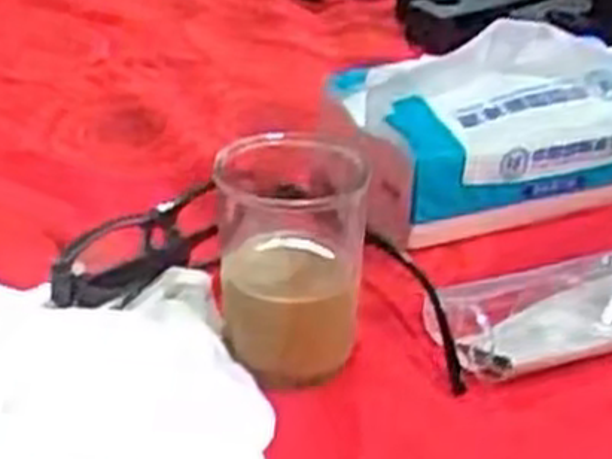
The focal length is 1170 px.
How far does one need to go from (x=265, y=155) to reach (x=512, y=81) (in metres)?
0.142

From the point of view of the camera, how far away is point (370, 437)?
405mm

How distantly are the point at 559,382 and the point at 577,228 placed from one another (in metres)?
0.125

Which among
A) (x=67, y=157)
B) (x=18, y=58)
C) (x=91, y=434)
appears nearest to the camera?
(x=91, y=434)

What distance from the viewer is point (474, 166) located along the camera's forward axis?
47.9cm

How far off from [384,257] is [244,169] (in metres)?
0.073

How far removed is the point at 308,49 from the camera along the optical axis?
68.4cm

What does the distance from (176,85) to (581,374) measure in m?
0.306

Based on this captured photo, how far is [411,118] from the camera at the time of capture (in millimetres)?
500

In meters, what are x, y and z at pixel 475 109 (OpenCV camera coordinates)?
(0.073, -0.052, 0.505)

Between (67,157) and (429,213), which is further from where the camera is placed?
(67,157)

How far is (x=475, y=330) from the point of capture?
0.439m

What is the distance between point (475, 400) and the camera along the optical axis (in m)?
0.420

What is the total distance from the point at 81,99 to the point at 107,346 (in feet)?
0.868

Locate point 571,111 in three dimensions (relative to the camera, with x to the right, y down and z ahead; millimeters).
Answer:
(116, -52, 509)

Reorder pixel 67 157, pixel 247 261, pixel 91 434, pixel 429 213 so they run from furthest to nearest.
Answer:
pixel 67 157 → pixel 429 213 → pixel 247 261 → pixel 91 434

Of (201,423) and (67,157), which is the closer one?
(201,423)

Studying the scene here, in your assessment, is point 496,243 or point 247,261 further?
point 496,243

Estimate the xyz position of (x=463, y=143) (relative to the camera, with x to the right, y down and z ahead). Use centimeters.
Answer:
(6.7, -3.6, 49.4)

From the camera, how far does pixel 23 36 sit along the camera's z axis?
71.3 centimetres

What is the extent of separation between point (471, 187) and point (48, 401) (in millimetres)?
205

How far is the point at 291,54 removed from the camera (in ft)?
2.233

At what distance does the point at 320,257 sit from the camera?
0.430 m
